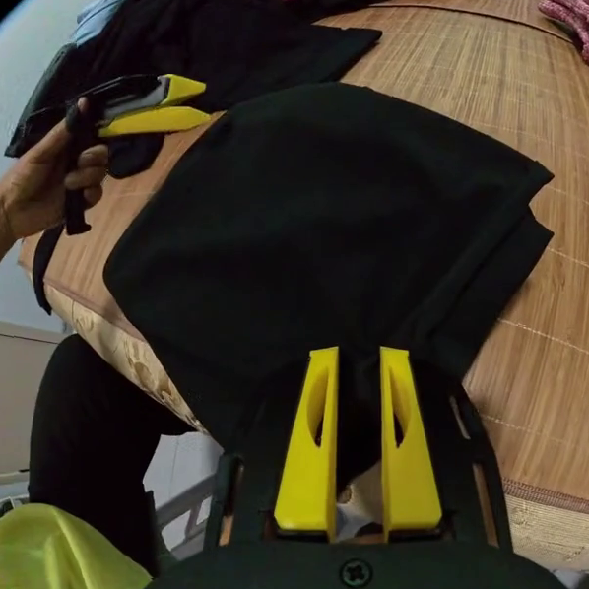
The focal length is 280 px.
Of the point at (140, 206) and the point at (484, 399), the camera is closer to the point at (484, 399).
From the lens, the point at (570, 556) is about 2.3 in away.
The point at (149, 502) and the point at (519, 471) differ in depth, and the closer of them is the point at (519, 471).
